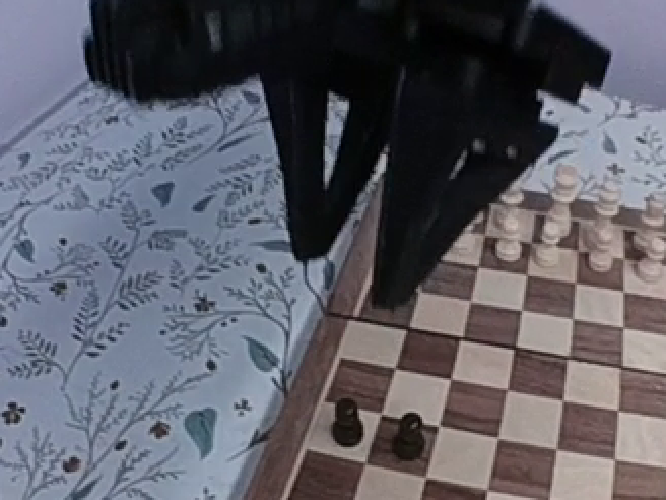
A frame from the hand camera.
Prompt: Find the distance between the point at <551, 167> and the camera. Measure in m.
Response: 0.526 m

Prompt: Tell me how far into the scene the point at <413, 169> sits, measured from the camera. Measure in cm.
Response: 19.0 cm

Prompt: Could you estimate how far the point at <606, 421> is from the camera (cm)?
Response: 33.1 cm

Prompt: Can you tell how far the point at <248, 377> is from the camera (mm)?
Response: 401 mm

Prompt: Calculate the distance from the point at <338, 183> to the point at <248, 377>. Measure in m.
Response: 0.192 m

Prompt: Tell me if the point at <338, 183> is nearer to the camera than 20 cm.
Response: Nope

